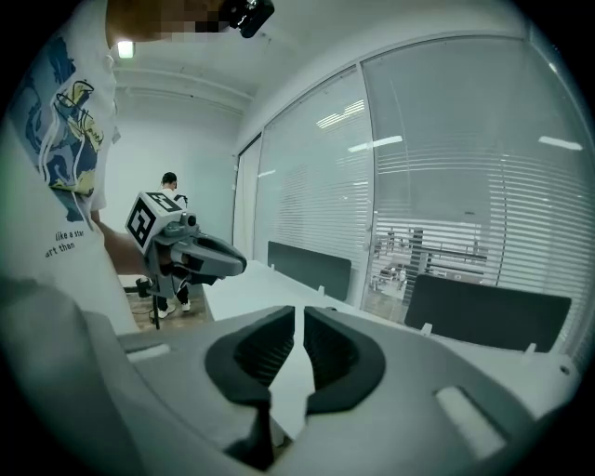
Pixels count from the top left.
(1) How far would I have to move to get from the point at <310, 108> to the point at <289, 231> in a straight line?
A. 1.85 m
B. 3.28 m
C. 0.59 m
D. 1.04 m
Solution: D. 1.04 m
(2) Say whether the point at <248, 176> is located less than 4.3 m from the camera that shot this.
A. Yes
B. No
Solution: A. Yes
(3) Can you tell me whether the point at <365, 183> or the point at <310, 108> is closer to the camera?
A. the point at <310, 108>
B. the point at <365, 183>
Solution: B. the point at <365, 183>
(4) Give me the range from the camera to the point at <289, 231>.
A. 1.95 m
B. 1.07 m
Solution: B. 1.07 m
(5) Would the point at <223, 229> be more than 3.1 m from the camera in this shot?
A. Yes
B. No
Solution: B. No
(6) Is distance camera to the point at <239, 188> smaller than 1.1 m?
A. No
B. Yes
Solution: A. No
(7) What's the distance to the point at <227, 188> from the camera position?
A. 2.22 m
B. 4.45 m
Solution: A. 2.22 m
